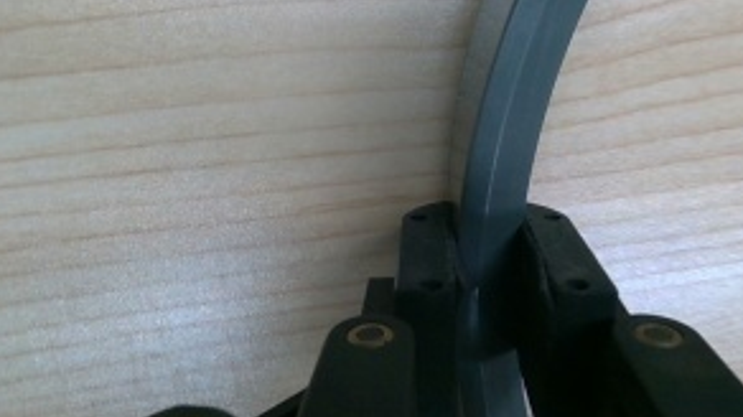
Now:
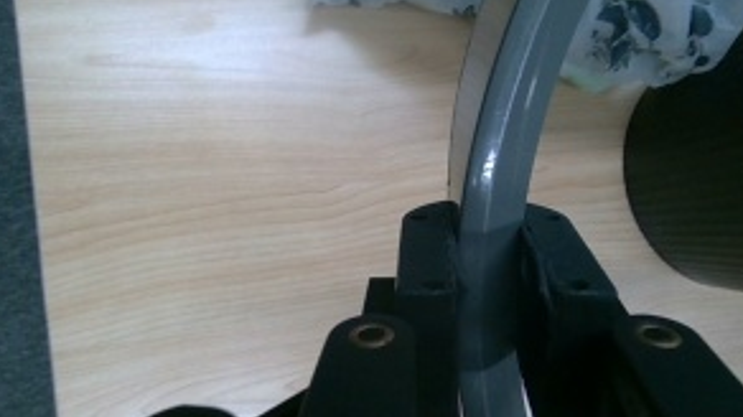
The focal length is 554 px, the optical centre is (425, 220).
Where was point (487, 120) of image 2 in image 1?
moved
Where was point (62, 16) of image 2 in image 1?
out of view
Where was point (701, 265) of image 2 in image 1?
out of view
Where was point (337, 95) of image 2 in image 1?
out of view
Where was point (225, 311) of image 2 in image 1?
[191, 336]
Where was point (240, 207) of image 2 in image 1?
out of view
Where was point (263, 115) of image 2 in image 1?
out of view
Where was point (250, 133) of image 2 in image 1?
out of view
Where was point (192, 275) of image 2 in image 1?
[71, 223]
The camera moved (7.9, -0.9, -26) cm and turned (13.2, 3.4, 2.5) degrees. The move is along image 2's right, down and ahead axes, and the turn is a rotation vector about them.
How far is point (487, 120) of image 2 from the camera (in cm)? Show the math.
In image 1: it moved, so can't triangulate
Depth by eye ≈ 8.9 cm
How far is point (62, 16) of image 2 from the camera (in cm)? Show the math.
In image 1: out of view, so can't triangulate
Depth by eye ≈ 34.7 cm
